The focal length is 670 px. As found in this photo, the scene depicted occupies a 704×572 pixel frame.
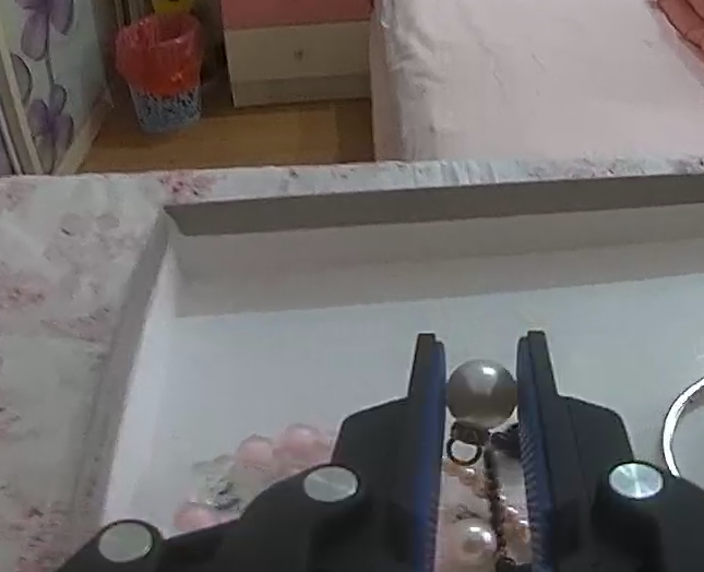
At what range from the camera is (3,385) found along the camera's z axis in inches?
9.07

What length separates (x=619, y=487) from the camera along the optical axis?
74 mm

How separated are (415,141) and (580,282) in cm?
75.5

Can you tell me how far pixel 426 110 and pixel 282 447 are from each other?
35.01 inches

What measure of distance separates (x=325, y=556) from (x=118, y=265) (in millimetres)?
232

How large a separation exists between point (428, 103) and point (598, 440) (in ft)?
3.264

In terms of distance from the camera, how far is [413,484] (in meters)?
0.083

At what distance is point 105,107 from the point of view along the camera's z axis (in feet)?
6.479

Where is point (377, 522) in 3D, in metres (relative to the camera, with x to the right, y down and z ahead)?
(0.002, 0.029, 0.079)

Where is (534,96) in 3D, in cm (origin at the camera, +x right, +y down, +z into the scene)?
(29.0, -30.3, 101.9)

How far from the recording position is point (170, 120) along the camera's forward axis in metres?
1.853

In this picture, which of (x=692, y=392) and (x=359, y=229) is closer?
(x=692, y=392)

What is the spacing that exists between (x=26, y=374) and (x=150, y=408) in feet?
0.206

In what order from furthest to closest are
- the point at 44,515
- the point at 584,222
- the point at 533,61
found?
1. the point at 533,61
2. the point at 584,222
3. the point at 44,515

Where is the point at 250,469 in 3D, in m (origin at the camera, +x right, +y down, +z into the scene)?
(-0.031, 0.053, 0.189)

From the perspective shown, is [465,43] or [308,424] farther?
[465,43]

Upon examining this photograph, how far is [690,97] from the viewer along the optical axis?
100.0cm

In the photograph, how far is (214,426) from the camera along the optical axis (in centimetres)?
21.3

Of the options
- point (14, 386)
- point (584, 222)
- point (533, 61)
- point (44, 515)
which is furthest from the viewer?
point (533, 61)

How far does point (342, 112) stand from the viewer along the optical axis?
1902 mm

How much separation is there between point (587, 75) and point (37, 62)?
51.91 inches

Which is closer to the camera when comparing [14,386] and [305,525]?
[305,525]

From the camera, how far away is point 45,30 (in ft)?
5.056
